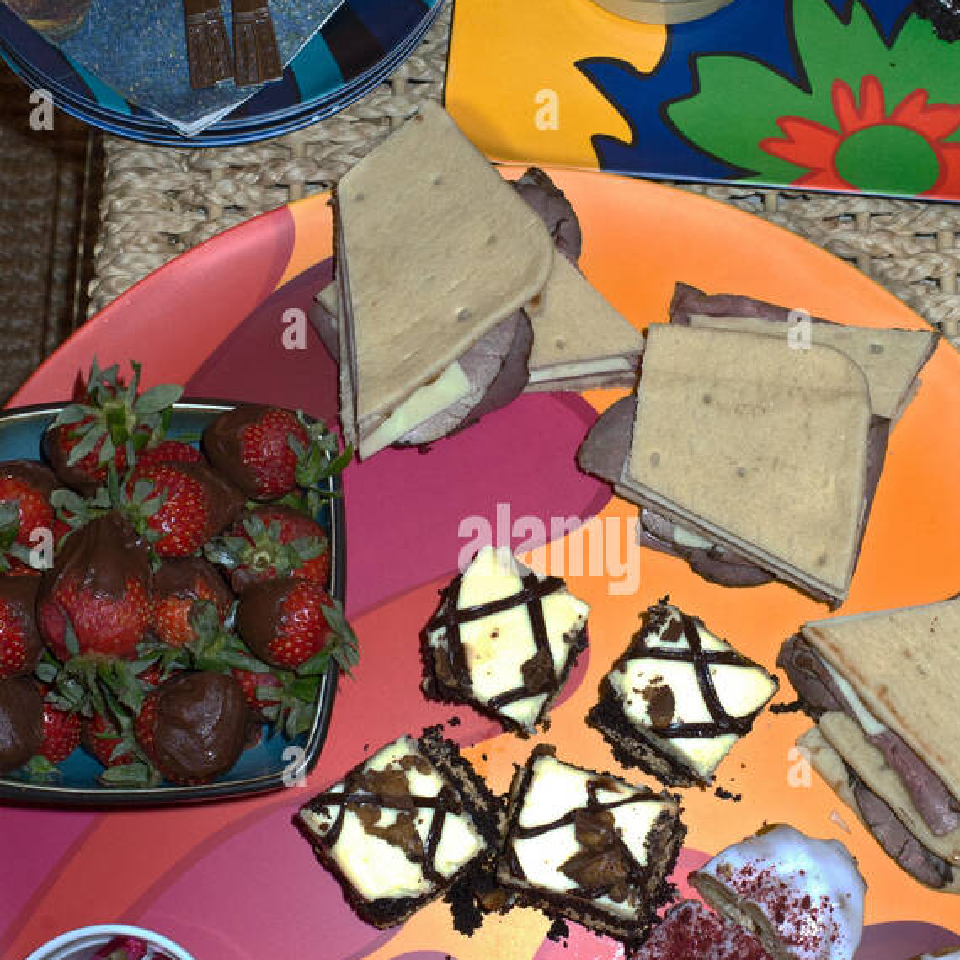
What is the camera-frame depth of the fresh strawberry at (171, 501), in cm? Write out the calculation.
Edges: (136, 464), (211, 539)
Real span parallel to the image plane ≈ 3.4 cm
Span in the image = sqrt((211 - 136)^2 + (539 - 464)^2) = 106 px
Focal length ≈ 1660 px
Distance from the camera = focal length * real span / span in the image = 1660 * 3.4 / 106 = 53.2 cm
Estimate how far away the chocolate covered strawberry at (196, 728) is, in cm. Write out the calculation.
Edges: (136, 728), (255, 728)
Real span parallel to the image plane ≈ 3.7 cm
Span in the image = 255 - 136 = 119 px
Distance from the camera = focal length * real span / span in the image = 1660 * 3.7 / 119 = 51.6 cm
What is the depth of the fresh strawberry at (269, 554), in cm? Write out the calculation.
Edges: (206, 550), (330, 550)
Real span parallel to the image plane ≈ 4.0 cm
Span in the image = 330 - 206 = 124 px
Distance from the camera = focal length * real span / span in the image = 1660 * 4.0 / 124 = 53.5 cm
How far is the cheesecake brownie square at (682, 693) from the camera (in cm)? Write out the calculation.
Edges: (716, 635), (627, 765)
Real span parallel to the image plane ≈ 5.5 cm
Span in the image = sqrt((716 - 627)^2 + (765 - 635)^2) = 158 px
Distance from the camera = focal length * real span / span in the image = 1660 * 5.5 / 158 = 57.8 cm
